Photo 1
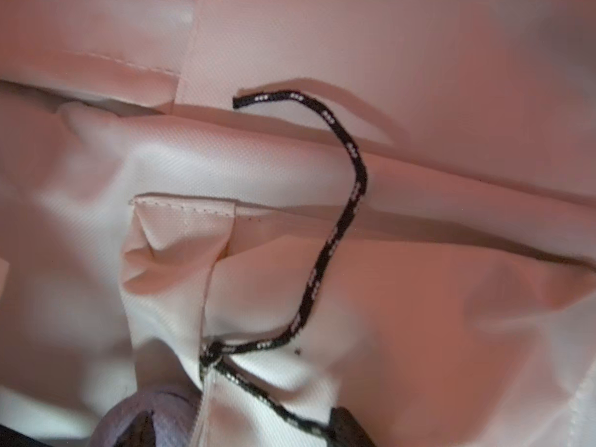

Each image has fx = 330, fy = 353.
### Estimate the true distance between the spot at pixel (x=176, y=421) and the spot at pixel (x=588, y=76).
0.171 metres.

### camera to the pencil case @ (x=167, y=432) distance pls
0.104 metres.

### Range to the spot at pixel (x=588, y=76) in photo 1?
0.123 metres.

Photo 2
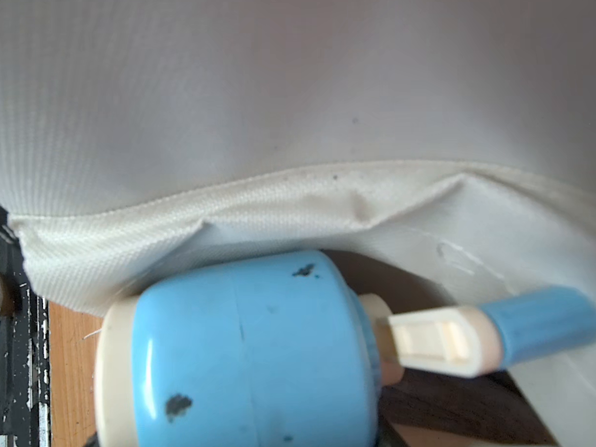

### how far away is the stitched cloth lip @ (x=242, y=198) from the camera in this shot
0.073 metres.

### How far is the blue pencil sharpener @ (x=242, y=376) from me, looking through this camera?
0.069 metres.

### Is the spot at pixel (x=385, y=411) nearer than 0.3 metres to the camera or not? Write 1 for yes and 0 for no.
1

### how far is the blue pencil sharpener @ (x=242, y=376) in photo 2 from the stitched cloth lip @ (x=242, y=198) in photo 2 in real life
0.037 metres.

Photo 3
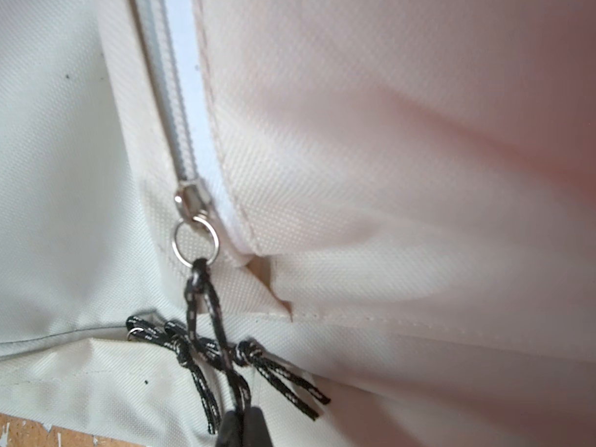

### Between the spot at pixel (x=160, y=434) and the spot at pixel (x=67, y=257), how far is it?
0.087 metres.

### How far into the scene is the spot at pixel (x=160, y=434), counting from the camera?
0.139 metres.

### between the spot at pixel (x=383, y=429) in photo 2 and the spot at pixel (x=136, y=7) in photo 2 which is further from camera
The spot at pixel (x=383, y=429) in photo 2.

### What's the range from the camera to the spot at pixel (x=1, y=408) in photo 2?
0.257 metres.

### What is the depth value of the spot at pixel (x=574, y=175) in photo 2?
0.074 metres.

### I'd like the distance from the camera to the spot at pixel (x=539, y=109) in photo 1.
0.123 metres.

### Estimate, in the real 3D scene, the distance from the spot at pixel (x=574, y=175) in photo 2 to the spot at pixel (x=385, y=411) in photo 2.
0.118 metres.

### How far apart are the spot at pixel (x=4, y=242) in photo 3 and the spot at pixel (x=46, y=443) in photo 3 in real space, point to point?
0.142 metres.

